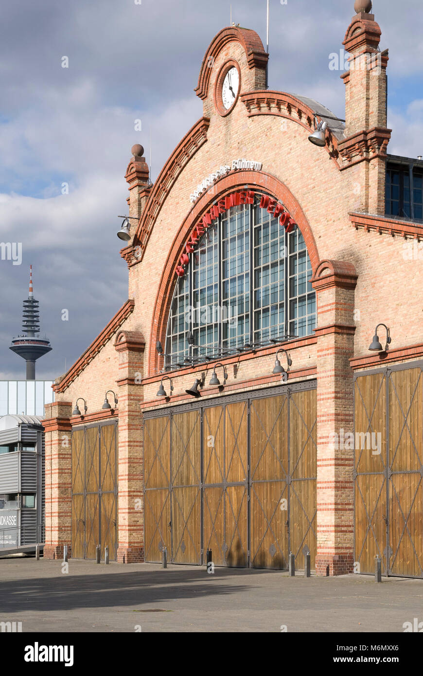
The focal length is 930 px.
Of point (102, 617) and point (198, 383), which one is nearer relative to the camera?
point (102, 617)

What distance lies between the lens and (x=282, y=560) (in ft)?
85.1

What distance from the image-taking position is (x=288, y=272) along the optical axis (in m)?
27.3

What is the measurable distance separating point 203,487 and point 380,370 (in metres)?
9.35

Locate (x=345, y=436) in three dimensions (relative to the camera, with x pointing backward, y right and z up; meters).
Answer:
(-23.70, 3.42, -2.52)

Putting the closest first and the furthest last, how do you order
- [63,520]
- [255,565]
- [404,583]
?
[404,583] < [255,565] < [63,520]

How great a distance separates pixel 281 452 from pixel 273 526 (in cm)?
214

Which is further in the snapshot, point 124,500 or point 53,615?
point 124,500

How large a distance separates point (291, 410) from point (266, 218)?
251 inches

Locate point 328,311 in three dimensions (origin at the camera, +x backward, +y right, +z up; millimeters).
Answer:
(-24094, 3044, 674)

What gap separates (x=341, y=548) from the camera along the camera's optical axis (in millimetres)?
23453

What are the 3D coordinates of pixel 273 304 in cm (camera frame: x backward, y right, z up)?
(-2802, 188, 100)

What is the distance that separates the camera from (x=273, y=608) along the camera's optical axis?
52.3ft

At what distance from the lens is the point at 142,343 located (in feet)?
114

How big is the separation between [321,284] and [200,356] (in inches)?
323

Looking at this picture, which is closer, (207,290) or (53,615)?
(53,615)

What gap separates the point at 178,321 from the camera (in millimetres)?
33594

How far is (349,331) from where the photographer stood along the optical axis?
24047mm

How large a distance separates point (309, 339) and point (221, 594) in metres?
8.54

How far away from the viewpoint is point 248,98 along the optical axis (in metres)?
29.1

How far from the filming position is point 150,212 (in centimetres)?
3538

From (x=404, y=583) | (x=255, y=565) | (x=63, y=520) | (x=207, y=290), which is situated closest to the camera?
(x=404, y=583)

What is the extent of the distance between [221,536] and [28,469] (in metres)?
20.9
